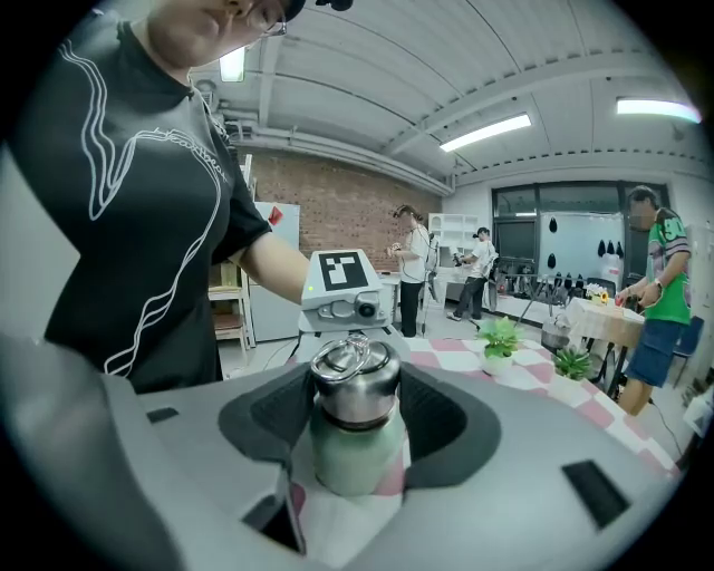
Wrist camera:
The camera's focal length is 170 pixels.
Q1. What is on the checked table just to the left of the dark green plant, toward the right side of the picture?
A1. A small potted plant

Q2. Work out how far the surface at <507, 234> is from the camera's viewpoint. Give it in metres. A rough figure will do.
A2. 2.6 metres

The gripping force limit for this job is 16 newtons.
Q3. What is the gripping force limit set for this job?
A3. The gripping force limit is 16 newtons.

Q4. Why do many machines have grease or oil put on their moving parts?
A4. It reduces friction and wear between the parts as they move.

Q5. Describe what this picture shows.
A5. A gripper's jaws are around a pale green container with a shiny metal top on a checked tablecloth, with a person in a black T-shirt close by and other people working in the room behind.

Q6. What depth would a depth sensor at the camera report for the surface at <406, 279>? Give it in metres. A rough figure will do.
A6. 1.9 metres

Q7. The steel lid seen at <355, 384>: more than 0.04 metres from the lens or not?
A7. yes

